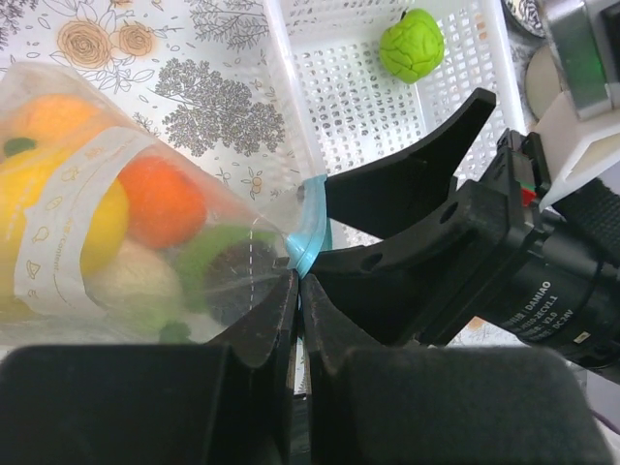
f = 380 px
**Question:** Want the orange ball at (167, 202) farther from the image centre? Push it from which side, right or left?
**Answer:** Right.

**Question:** If a pointer landed on the yellow toy fruit at (26, 171) when it was meant for the orange ball, which direction would correct it, right or left?
**Answer:** Right.

**Question:** Rotate the picture 90 degrees clockwise: which edge, top or bottom, is the yellow toy fruit at (26, 171) now closer to?
**Answer:** Top.

